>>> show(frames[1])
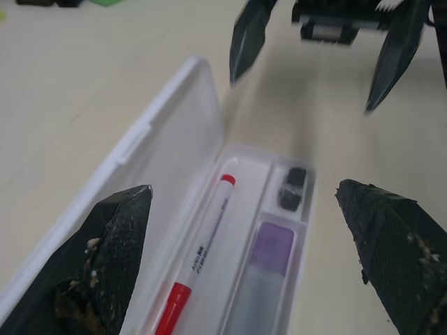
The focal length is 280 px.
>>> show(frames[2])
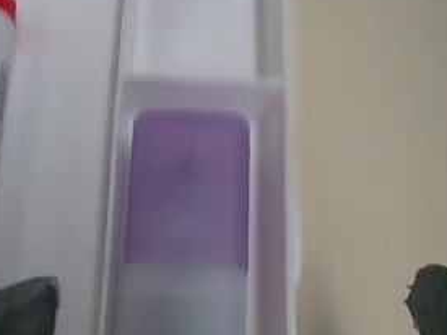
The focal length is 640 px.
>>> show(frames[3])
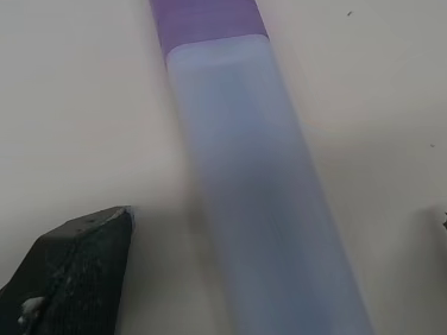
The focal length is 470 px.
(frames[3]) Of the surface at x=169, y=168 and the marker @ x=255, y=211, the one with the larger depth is the surface at x=169, y=168.
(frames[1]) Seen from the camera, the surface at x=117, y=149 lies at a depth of 0.130 m.
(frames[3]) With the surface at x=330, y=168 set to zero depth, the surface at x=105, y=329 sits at -0.037 m.
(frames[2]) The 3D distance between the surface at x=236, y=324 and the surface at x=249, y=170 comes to 0.037 m.
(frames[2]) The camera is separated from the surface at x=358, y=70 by 0.169 m.
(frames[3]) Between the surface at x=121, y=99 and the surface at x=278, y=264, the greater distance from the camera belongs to the surface at x=121, y=99.
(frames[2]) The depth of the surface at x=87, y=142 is 0.154 m.
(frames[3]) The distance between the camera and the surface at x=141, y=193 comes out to 0.116 m.
